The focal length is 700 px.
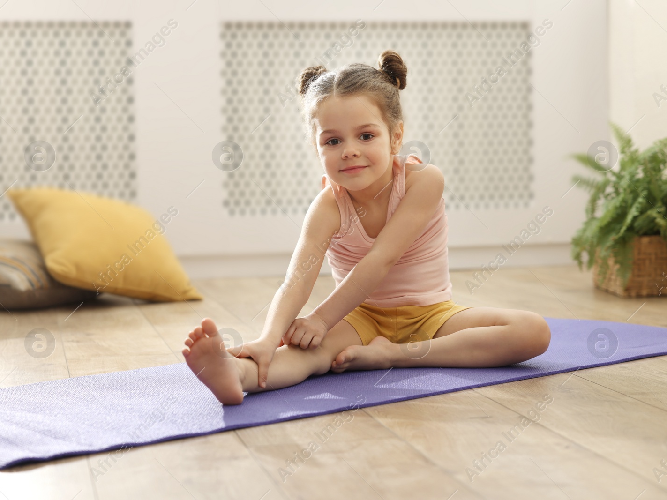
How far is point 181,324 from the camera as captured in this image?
1707mm

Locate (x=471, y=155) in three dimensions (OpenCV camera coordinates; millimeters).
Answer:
(529, -364, 2714)

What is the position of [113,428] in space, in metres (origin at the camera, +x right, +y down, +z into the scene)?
(-0.28, 0.23, 0.90)

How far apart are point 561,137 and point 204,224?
1395mm

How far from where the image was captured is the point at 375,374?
117 centimetres

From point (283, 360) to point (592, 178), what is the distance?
147 centimetres

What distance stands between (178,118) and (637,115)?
1614 millimetres

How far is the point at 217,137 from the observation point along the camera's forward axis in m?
2.50

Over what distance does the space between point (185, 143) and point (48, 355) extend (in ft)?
4.07

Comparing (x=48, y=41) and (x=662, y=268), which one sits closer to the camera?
(x=662, y=268)

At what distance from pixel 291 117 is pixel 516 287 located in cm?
102

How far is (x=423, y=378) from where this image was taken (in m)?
1.11

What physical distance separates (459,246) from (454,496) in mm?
2056

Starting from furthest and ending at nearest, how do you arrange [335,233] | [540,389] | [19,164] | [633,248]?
[19,164] > [633,248] > [335,233] > [540,389]

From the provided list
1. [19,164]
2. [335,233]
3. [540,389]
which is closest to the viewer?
[540,389]

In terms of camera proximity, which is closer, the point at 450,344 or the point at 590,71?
the point at 450,344

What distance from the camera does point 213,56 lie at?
249cm

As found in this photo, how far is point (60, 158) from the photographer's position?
2385 millimetres

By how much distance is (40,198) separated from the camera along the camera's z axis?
2.11 metres

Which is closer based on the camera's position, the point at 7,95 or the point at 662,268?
the point at 662,268

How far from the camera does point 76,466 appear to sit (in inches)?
31.0

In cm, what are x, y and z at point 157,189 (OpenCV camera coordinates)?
(-61, -21, 245)

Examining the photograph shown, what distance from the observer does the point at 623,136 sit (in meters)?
2.17
